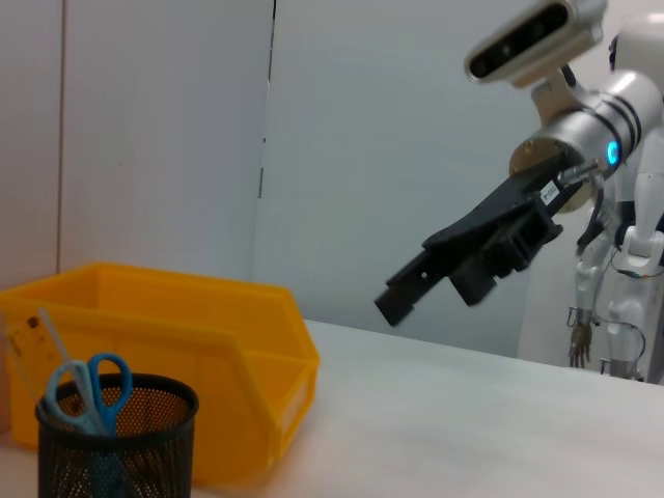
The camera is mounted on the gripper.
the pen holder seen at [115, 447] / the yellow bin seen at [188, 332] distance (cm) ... 12.6
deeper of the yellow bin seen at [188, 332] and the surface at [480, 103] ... surface at [480, 103]
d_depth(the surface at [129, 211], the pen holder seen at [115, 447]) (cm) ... 31.9
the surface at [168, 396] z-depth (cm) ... 37.2
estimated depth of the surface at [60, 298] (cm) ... 51.9
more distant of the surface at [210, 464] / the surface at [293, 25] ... surface at [293, 25]
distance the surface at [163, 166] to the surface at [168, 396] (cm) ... 34.9
